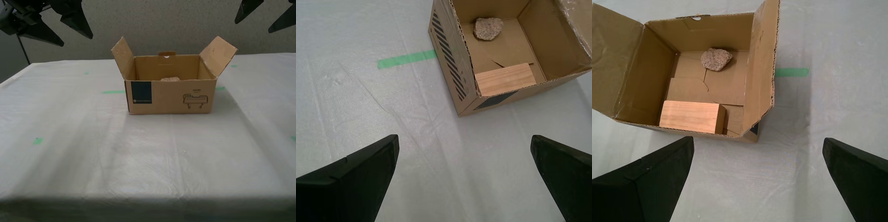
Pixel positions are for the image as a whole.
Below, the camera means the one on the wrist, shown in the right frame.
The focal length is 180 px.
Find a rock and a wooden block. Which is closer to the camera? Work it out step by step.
Rock: pixel (716, 59), depth ≈ 38.1 cm
Wooden block: pixel (691, 117), depth ≈ 33.7 cm
Comparison: 33.7 < 38.1
Answer: wooden block
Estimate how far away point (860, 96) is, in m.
0.312
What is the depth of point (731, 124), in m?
0.357
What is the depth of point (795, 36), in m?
0.375
